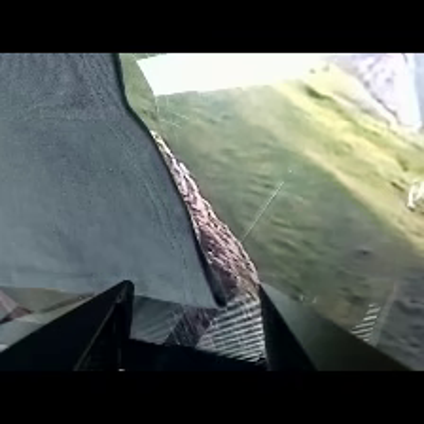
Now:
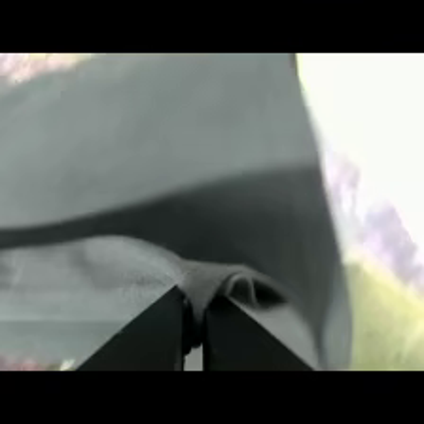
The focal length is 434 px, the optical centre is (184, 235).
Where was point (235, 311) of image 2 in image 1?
on the gripper
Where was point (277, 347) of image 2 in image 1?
on the gripper
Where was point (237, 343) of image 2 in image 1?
on the gripper
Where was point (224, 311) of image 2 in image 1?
on the gripper
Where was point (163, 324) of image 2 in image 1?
on the gripper
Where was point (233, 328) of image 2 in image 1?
on the gripper
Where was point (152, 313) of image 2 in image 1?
on the gripper
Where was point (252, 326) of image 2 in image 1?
on the gripper
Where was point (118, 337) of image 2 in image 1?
on the gripper
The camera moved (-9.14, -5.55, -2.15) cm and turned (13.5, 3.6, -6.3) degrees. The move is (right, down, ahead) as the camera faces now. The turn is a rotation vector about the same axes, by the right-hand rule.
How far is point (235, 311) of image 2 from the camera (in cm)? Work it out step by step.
Same point in image 1: it moves with the camera, so can't triangulate
Depth ~ 13.4 cm
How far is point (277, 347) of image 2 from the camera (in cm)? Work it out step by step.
Same point in image 1: it moves with the camera, so can't triangulate
Depth ~ 11.1 cm
